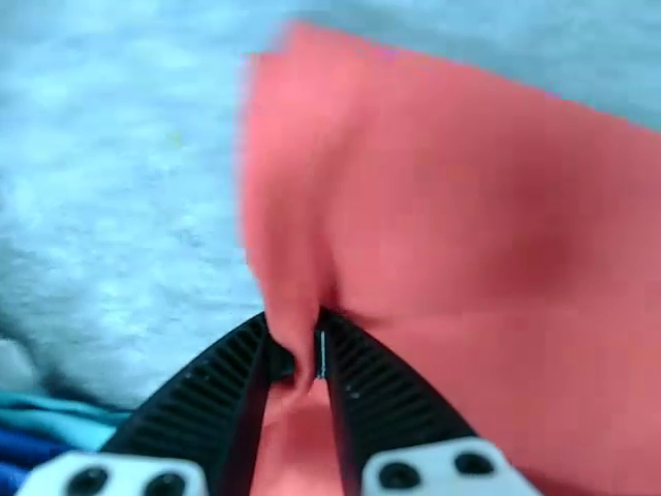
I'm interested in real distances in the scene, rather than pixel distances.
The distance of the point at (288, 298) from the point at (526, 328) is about 64 mm.
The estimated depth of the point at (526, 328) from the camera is 126 mm.
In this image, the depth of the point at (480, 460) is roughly 78 mm.
